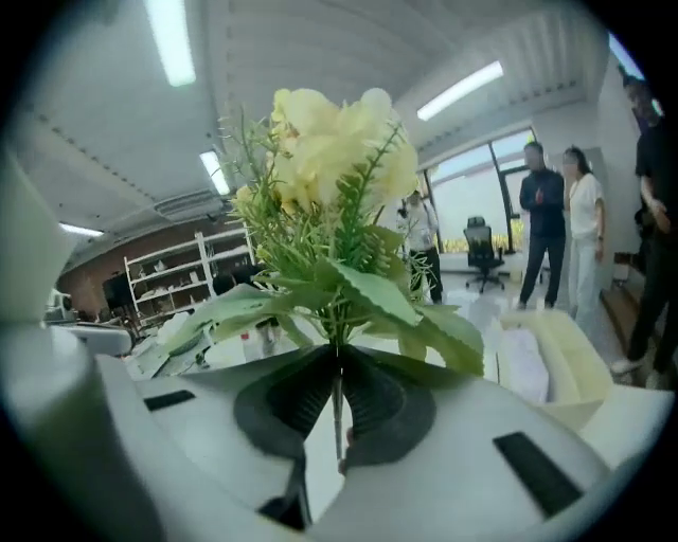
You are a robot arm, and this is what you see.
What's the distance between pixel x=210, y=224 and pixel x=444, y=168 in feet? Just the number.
17.9
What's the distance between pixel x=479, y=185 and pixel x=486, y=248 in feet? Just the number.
4.5
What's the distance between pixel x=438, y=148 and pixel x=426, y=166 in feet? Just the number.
2.0
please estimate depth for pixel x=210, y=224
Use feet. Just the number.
9.9
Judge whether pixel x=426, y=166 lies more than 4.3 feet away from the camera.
Yes
